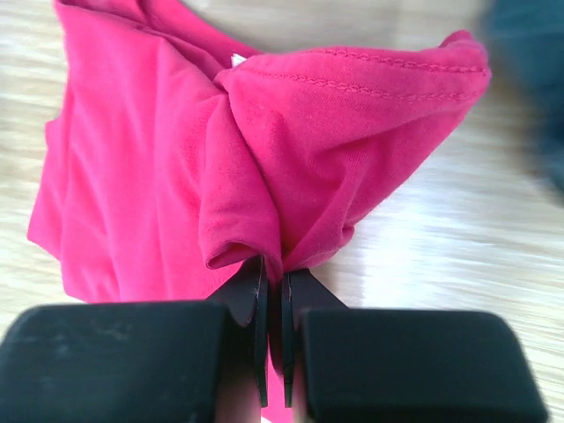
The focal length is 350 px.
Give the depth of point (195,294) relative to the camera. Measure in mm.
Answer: Around 187 millimetres.
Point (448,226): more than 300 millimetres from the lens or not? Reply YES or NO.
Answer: NO.
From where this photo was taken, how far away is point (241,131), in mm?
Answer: Around 139 millimetres.
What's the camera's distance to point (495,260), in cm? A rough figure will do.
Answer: Around 20 centimetres.
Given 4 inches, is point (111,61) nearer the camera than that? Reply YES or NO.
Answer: NO.
